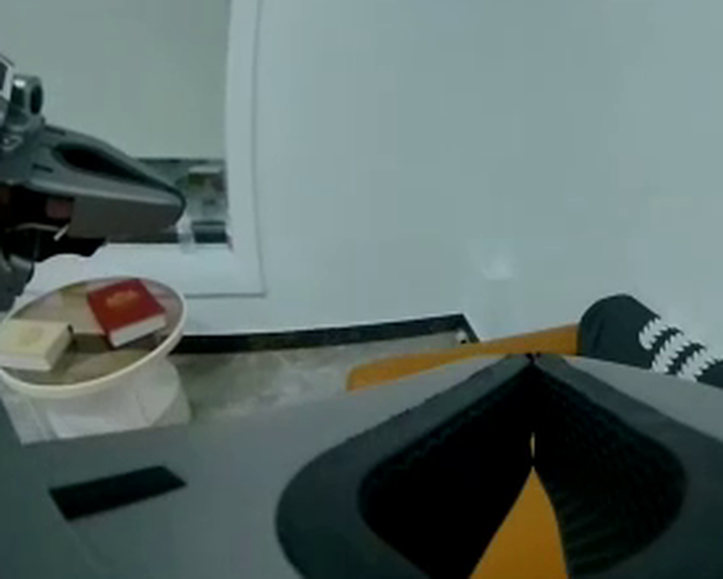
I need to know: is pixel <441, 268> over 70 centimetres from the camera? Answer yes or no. yes
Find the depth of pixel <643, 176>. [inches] 27.6 inches
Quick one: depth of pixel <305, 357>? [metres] 1.738 metres
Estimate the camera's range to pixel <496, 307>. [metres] 1.524 metres
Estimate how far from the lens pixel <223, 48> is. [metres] 1.391 metres
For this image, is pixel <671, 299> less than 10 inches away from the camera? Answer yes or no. no
